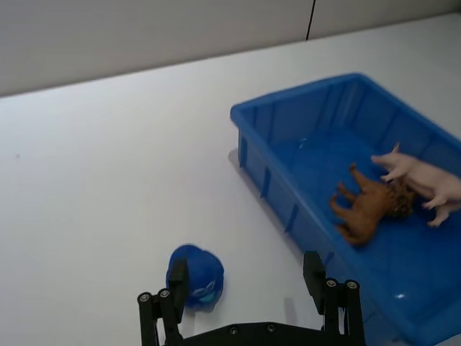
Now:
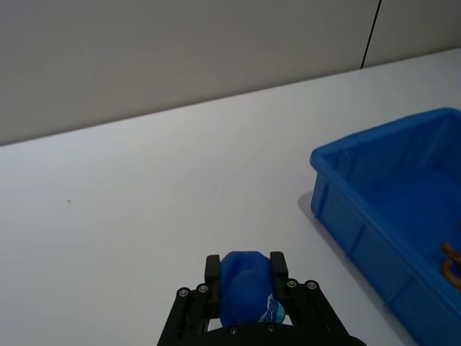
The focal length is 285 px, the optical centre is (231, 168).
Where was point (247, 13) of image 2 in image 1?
out of view
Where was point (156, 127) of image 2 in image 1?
[105, 91]
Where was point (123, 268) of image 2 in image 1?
[66, 209]
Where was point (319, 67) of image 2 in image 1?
[265, 37]
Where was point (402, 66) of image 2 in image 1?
[344, 40]
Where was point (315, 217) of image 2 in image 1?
[240, 166]
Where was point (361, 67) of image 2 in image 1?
[307, 39]
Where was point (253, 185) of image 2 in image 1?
[191, 142]
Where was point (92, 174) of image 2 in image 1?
[40, 132]
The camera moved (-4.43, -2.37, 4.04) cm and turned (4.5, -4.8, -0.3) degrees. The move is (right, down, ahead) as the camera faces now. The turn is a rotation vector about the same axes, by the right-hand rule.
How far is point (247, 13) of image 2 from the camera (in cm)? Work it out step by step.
In image 1: out of view, so can't triangulate
Depth by eye ≈ 38.8 cm
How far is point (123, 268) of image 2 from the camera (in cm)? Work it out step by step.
In image 1: (66, 209)
Lens distortion: small
Corrected for the turn = (66, 209) rotated by (-4.5, 4.8, 0.3) degrees = (94, 229)
Shift in y = 229 - 268 = -39 px
Pixels from centre = 229 - 168 = 61 px
Depth = (focal length · move down - pixels from centre · move ahead) / shift = (285 · (-2.37) - 61 · 4.04) / (-39) = (-675.45 - 246.44) / (-39) = -921.89 / (-39) = 23.6 cm
